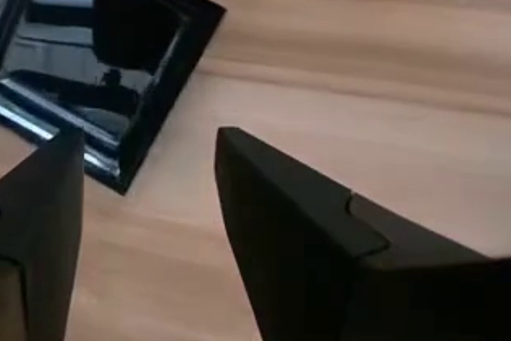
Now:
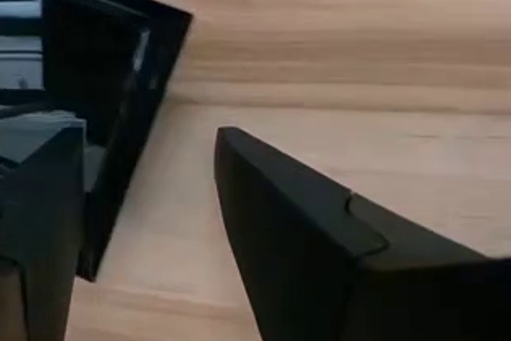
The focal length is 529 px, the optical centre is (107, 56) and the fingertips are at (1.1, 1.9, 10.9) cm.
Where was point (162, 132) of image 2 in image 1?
[186, 93]
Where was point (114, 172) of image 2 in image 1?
[149, 116]
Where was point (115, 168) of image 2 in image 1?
[151, 114]
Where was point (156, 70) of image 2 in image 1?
[191, 47]
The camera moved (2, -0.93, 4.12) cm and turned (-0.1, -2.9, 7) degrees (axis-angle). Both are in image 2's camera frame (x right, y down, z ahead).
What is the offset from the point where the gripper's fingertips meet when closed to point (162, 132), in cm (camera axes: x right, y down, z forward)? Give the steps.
Same point in image 1: (186, 93)
Lens distortion: small
Without the rotation = (186, 93) rotated by (0.1, 2.9, -7) degrees = (217, 81)
Shift in x = 217 - 162 = 55 px
Pixels from centre = 217 - 107 = 110 px
Depth = (focal length × move right - pixels from centre × move ahead) / shift = (529 × 2 - 110 × 4.12) / 55 = (1058 - 453.2) / 55 = 604.8 / 55 = 11.0 cm
Right of the camera = (x - centre x) × depth / focal length = (162 - 107) × 11.0 / 529 = 1.1 cm
Down from the camera = (y - centre y) × depth / focal length = (132 - 56) × 11.0 / 529 = 1.6 cm
Offset = (right, down, depth) - fingertips = (1.1, 1.6, 11.0) - (1.1, 1.9, 10.9) = (0.0, -0.3, 0.1) cm
Between the fingers? yes
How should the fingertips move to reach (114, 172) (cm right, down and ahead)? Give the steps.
Same point in image 1: (149, 116)
Lens distortion: small
Without the rotation = (149, 116) rotated by (0.1, 2.9, -7) degrees = (183, 108)
Shift in x = 183 - 114 = 69 px
Pixels from centre = 183 - 107 = 76 px
Depth = (focal length × move right - pixels from centre × move ahead) / shift = (529 × 2 - 76 × 4.12) / 69 = (1058 - 313.12) / 69 = 744.88 / 69 = 10.8 cm
Right of the camera = (x - centre x) × depth / focal length = (114 - 107) × 10.8 / 529 = 0.1 cm
Down from the camera = (y - centre y) × depth / focal length = (172 - 56) × 10.8 / 529 = 2.4 cm
Offset = (right, down, depth) - fingertips = (0.1, 2.4, 10.8) - (1.1, 1.9, 10.9) = (-1.0, 0.5, -0.1) cm
Between the fingers? yes
